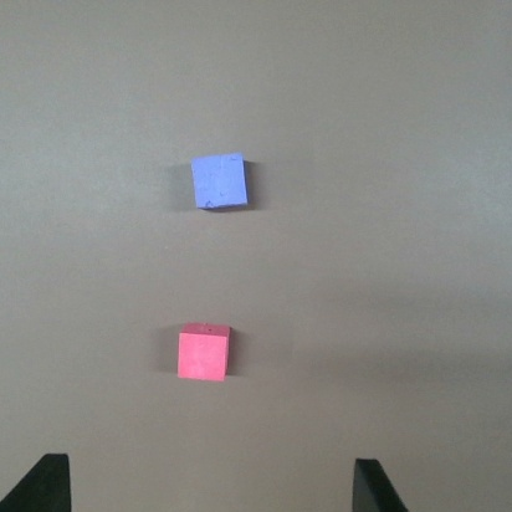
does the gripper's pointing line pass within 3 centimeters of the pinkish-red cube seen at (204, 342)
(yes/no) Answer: No
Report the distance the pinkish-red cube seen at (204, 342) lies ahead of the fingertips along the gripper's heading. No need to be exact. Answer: 44 centimeters in the pointing direction.
